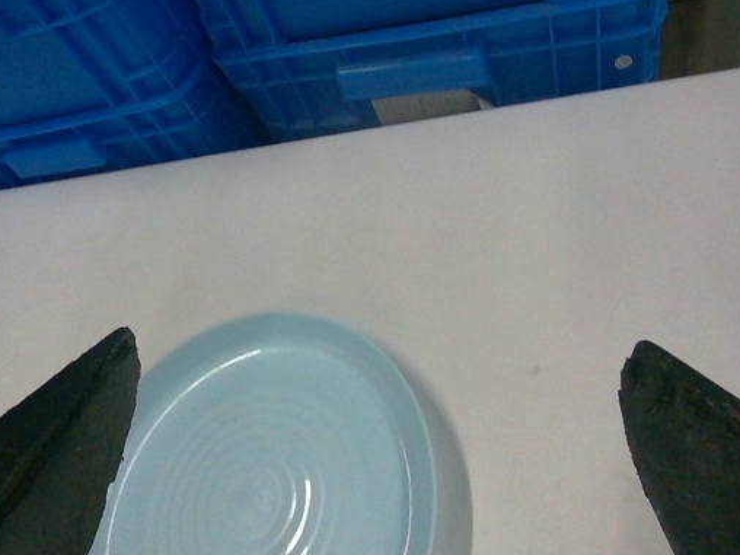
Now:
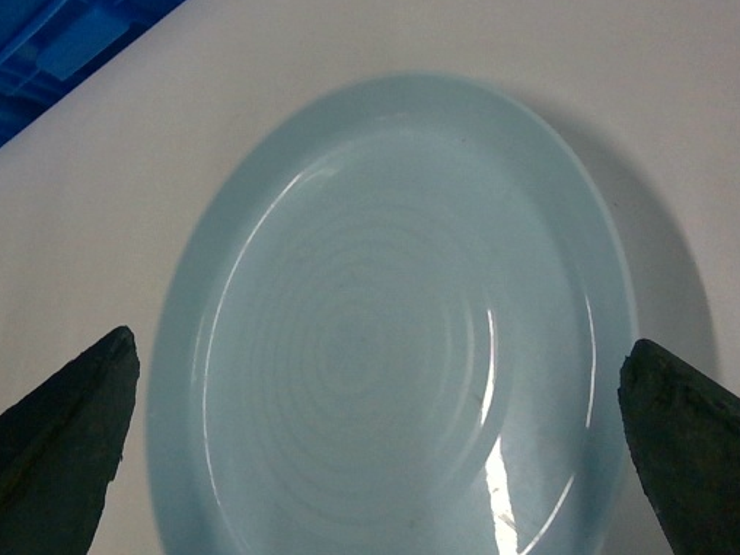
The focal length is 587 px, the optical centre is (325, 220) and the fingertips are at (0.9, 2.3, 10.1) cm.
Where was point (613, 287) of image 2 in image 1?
[426, 507]
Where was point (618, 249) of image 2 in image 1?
[434, 484]
